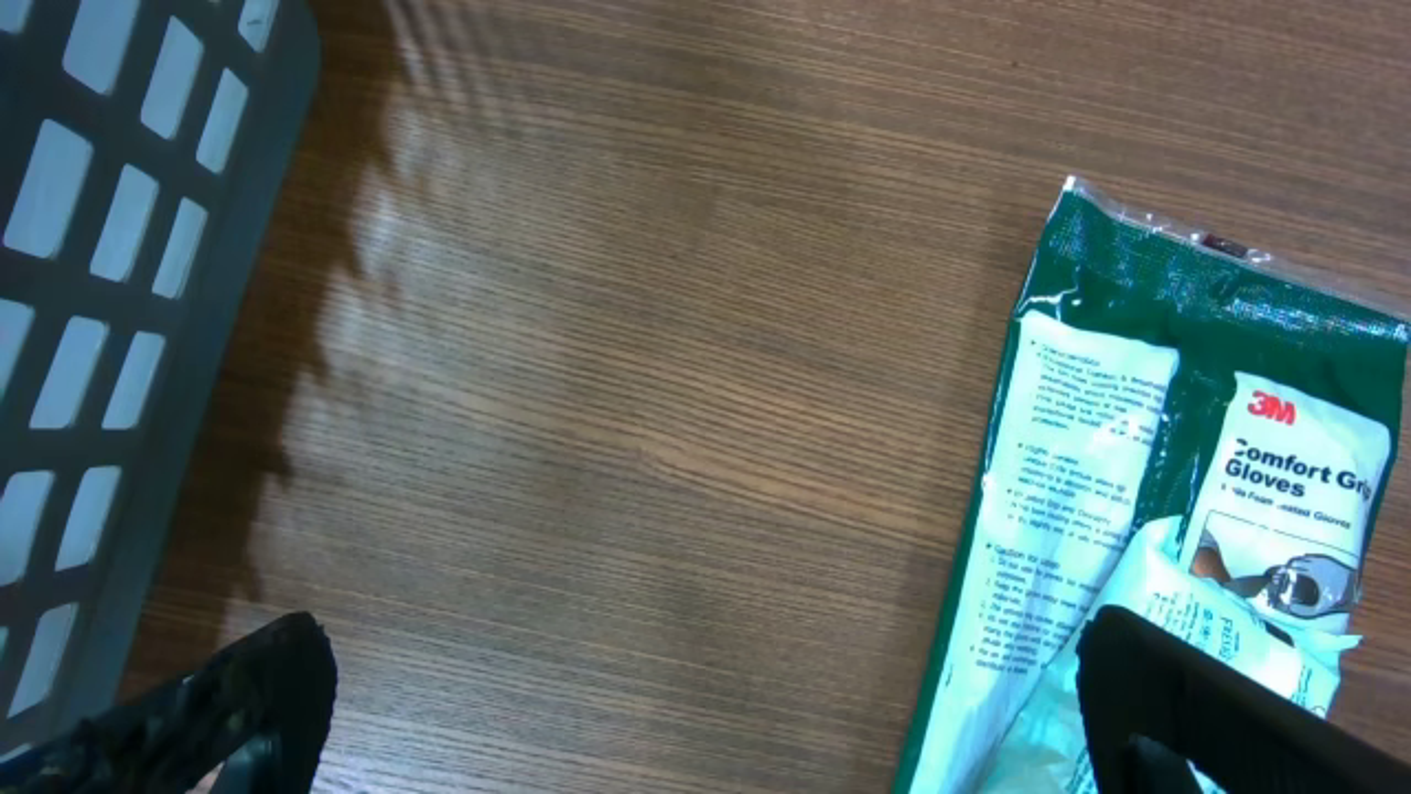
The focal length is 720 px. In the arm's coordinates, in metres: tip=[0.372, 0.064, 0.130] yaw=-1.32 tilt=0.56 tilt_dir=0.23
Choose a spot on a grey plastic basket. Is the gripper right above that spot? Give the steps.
Grey plastic basket: at (155, 87)
Spot straight below the gripper: (697, 544)
Error right in the image ≈ -0.127 m
Error up in the image ≈ 0.111 m
Image right, in the arm's axes = (cos(yaw), sin(yaw)) = (cos(-1.32), sin(-1.32)) = (0.248, -0.969)
Image up, in the arm's axes = (-sin(yaw), cos(yaw)) = (0.969, 0.248)
Move = error right × image right + error up × image up = -0.127 × (0.248, -0.969) + 0.111 × (0.969, 0.248) = (0.076, 0.151) m
New position = tip + move = (0.372, 0.064) + (0.076, 0.151) = (0.448, 0.215) m
Distance to move = √(0.076² + 0.151²) = 0.169 m
Lined up (within 0.02 m)? 0.169 ≥ 0.02, so no
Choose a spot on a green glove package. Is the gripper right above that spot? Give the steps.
Green glove package: at (1198, 409)
Spot straight below the gripper: (697, 544)
Error right in the image ≈ 0.164 m
Error up in the image ≈ 0.046 m
Image right, in the arm's axes = (cos(yaw), sin(yaw)) = (cos(-1.32), sin(-1.32)) = (0.248, -0.969)
Image up, in the arm's axes = (-sin(yaw), cos(yaw)) = (0.969, 0.248)
Move = error right × image right + error up × image up = 0.164 × (0.248, -0.969) + 0.046 × (0.969, 0.248) = (0.085, -0.148) m
New position = tip + move = (0.372, 0.064) + (0.085, -0.148) = (0.457, -0.084) m
Distance to move = √(0.085² + (-0.148)²) = 0.171 m
Lined up (within 0.02 m)? 0.171 ≥ 0.02, so no
